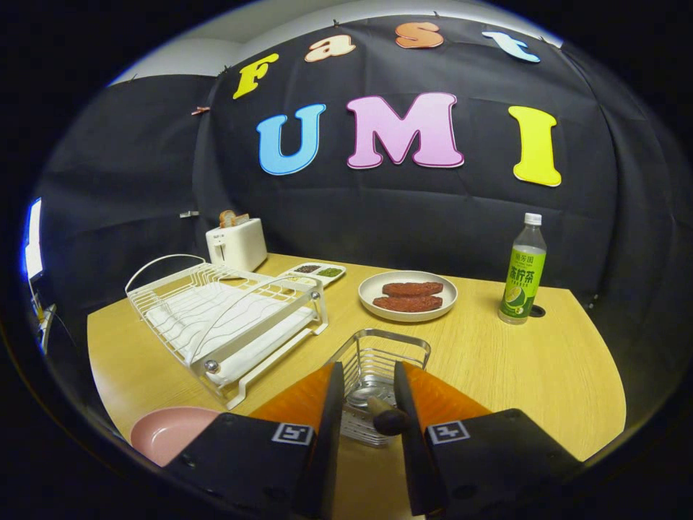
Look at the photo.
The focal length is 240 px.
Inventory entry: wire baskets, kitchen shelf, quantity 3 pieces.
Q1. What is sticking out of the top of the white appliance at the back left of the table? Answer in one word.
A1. Bread

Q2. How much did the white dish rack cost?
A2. The photo can't tell me what the dish rack cost.

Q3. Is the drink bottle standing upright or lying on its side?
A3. Standing upright

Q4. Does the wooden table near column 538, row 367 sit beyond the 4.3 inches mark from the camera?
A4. Yep

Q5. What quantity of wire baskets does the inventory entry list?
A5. The entry lists 3 pieces.

